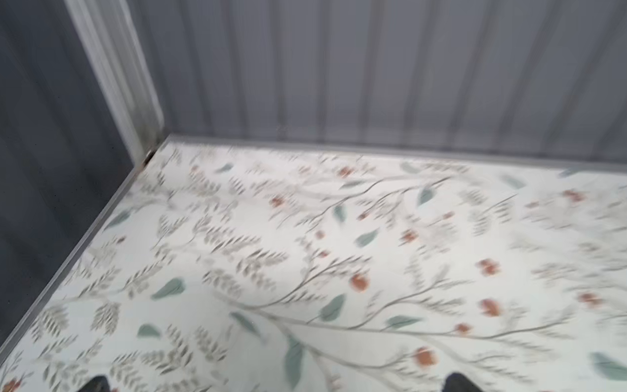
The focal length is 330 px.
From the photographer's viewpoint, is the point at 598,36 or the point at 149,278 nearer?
the point at 149,278

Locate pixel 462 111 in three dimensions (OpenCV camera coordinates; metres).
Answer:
(0.182, -0.097, 0.441)

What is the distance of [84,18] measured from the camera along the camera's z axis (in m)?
0.369

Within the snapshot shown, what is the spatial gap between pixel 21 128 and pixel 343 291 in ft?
1.134

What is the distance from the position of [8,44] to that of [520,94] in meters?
0.538

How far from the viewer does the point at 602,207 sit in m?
0.375

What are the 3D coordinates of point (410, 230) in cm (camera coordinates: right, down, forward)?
(9.5, 3.3, 34.9)

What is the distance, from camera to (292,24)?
39.2 centimetres

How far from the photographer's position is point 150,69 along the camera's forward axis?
1.463 ft

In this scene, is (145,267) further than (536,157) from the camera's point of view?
No

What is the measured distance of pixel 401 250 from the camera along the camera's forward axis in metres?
0.332

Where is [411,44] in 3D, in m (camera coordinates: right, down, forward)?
(0.108, -0.159, 0.395)

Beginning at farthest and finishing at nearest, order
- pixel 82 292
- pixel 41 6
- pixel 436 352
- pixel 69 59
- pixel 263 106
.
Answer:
pixel 263 106, pixel 69 59, pixel 41 6, pixel 82 292, pixel 436 352

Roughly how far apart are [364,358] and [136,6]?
0.443m

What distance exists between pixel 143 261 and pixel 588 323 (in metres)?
0.385

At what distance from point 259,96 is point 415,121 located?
0.687ft

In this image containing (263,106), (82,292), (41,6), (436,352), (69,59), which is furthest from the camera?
(263,106)

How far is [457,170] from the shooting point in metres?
0.415

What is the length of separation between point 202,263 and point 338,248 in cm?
13.3

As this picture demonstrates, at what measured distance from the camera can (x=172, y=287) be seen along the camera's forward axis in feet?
0.971

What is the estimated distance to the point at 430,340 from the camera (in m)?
0.271

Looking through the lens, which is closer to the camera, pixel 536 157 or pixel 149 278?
pixel 149 278

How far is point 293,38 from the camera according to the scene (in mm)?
403
